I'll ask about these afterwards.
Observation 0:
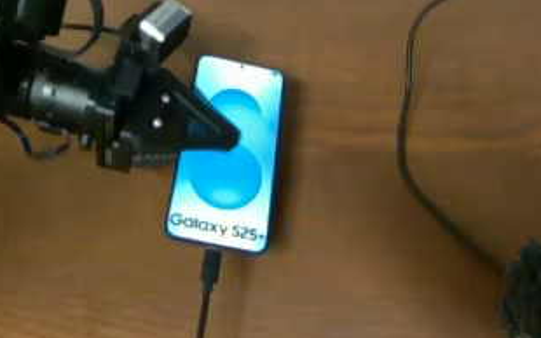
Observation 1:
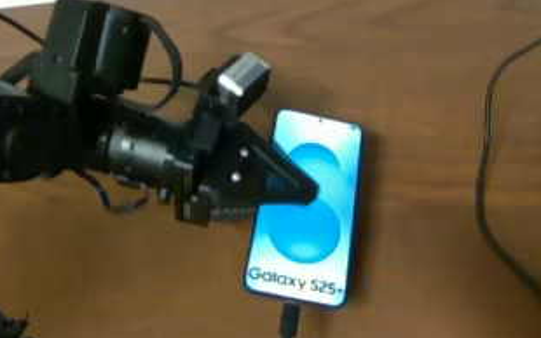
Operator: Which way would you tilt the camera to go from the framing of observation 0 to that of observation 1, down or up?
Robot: up
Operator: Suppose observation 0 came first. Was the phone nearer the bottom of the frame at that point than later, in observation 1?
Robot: no
